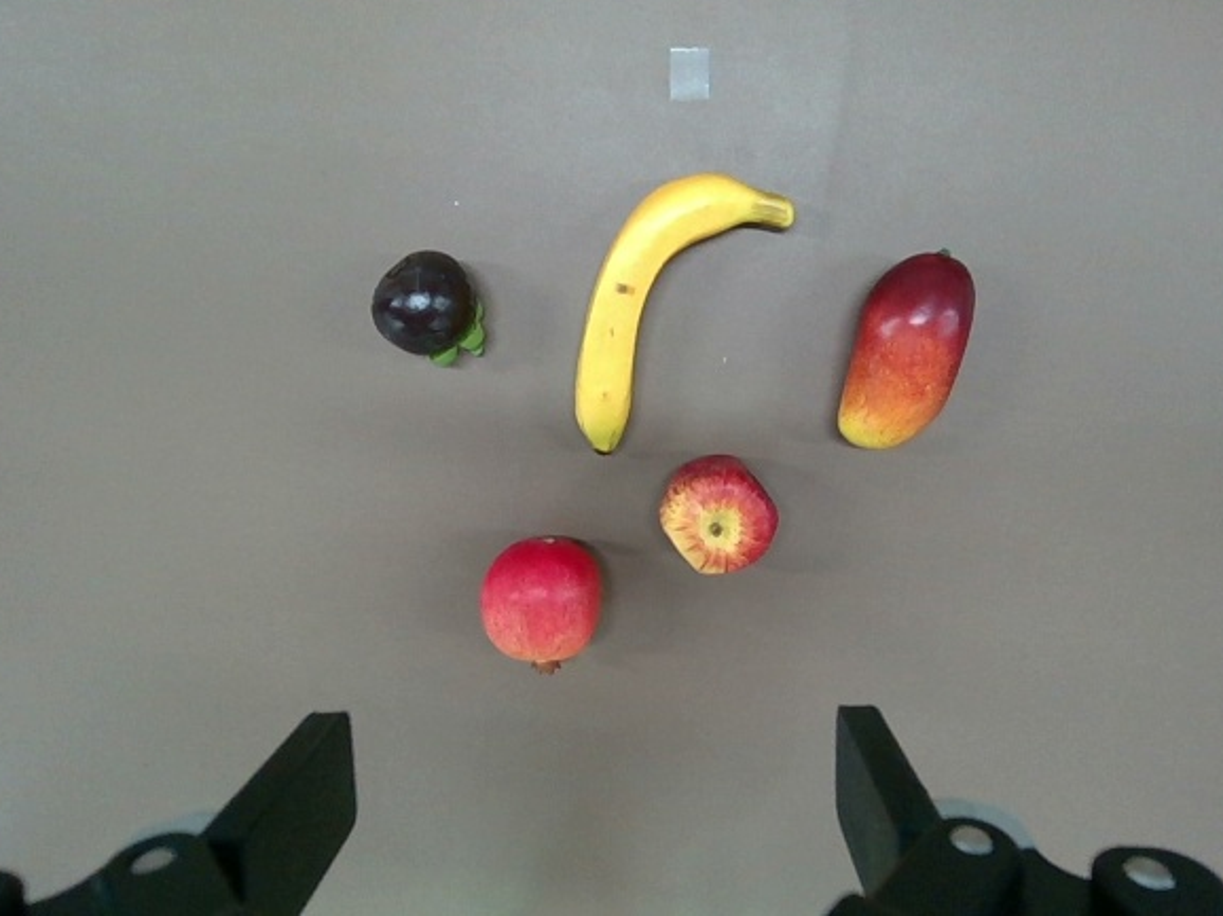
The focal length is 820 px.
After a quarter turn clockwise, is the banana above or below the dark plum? below
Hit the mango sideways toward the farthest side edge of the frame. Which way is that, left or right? left
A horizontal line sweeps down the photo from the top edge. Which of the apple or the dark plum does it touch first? the dark plum
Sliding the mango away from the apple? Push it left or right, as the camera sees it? right
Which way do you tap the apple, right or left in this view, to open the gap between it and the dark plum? right
